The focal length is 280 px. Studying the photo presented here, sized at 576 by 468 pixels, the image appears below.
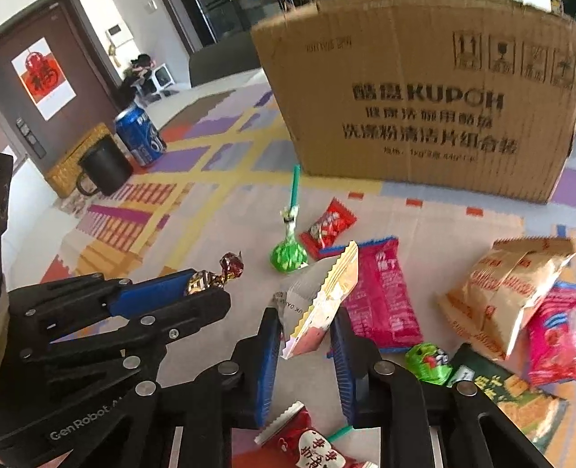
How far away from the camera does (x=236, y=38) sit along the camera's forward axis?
757 millimetres

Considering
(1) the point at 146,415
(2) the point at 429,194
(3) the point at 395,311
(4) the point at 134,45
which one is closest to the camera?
(1) the point at 146,415

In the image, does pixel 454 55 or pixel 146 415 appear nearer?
pixel 146 415

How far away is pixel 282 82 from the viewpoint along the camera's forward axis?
18.9 centimetres

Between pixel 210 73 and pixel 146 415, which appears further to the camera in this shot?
pixel 210 73

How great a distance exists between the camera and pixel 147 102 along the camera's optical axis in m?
1.87

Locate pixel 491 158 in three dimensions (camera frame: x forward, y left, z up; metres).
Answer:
(0.156, -0.146, 0.057)

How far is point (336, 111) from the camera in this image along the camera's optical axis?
0.19 m

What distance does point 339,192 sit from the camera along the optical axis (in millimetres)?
241

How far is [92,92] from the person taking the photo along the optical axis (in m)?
1.64

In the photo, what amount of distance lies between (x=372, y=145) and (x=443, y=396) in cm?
18.8

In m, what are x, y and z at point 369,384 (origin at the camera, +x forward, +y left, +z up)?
(0.069, -0.023, -0.043)

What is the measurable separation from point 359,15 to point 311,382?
0.22 metres

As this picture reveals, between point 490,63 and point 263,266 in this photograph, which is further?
point 263,266

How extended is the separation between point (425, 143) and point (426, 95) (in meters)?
0.04

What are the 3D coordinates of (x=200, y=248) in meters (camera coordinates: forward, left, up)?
(0.259, 0.085, -0.014)

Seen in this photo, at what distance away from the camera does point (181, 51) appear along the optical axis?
160.0 cm

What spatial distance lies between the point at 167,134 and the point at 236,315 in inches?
20.00

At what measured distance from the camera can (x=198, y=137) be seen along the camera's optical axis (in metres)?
0.46

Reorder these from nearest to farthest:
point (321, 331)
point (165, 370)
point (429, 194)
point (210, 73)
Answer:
point (321, 331) < point (165, 370) < point (429, 194) < point (210, 73)

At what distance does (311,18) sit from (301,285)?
0.524 ft

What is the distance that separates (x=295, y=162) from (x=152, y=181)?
0.841 feet

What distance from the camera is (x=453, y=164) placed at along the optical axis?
0.18m
